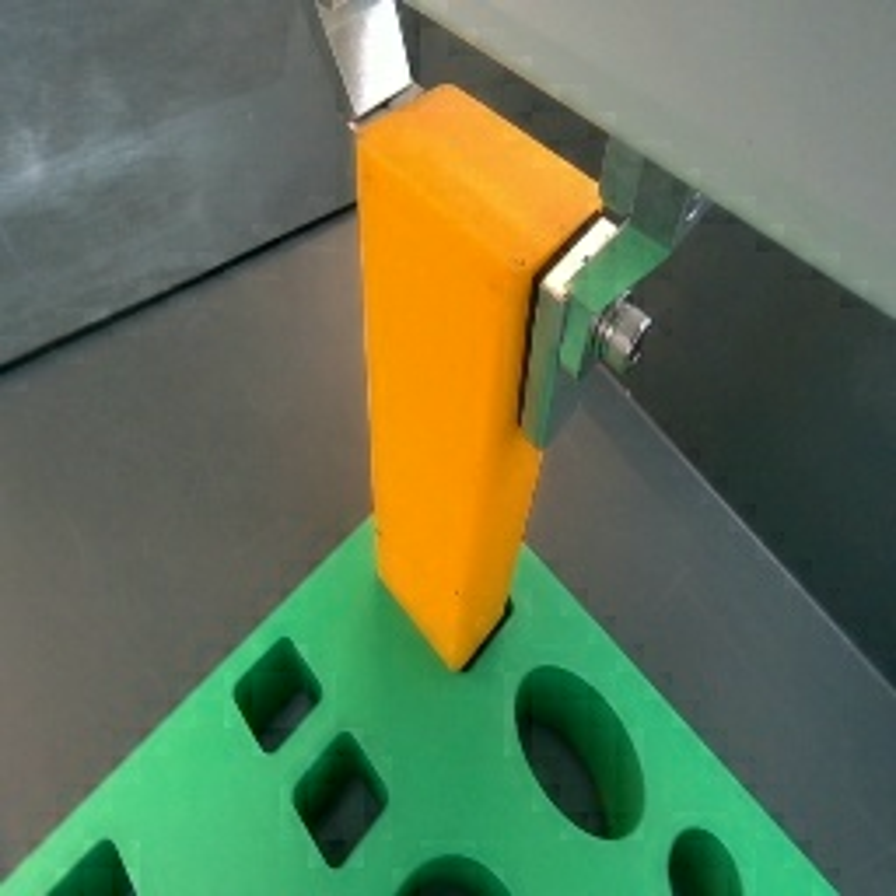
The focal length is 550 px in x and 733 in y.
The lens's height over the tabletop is 26.4 cm.
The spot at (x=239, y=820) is 4.9 cm above the tabletop.
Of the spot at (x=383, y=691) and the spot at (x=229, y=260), the spot at (x=383, y=691) is higher.
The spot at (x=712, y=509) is 0.0 cm above the tabletop.
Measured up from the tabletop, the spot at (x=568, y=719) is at 2.1 cm.
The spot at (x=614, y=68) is 22.9 cm above the tabletop.
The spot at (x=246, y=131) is 4.6 cm above the tabletop.
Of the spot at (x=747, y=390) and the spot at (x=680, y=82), the spot at (x=747, y=390) is lower.
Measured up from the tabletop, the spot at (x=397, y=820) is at 4.9 cm.
